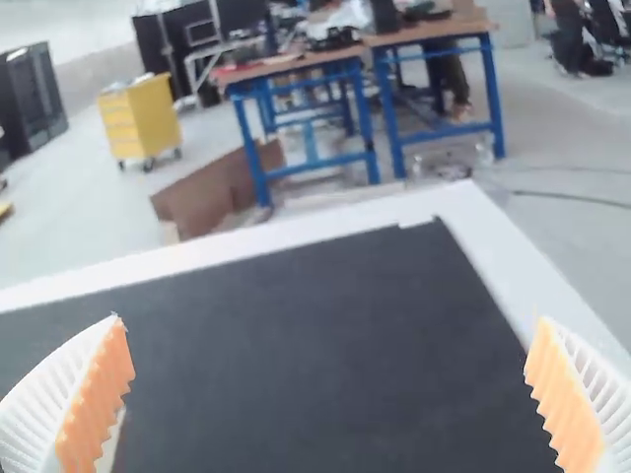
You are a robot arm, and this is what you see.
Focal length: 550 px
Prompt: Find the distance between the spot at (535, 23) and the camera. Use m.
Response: The distance between the lens and the spot at (535, 23) is 7.987m.

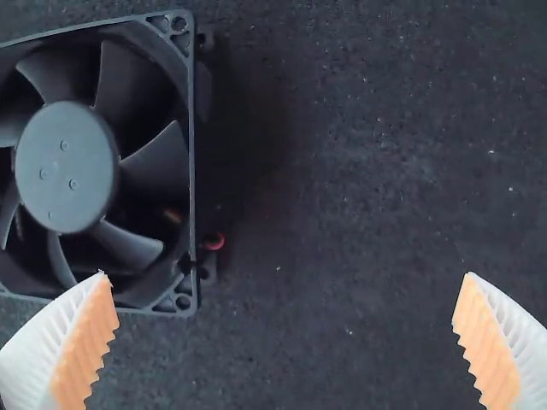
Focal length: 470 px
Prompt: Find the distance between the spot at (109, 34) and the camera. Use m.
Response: The distance between the lens and the spot at (109, 34) is 0.130m.

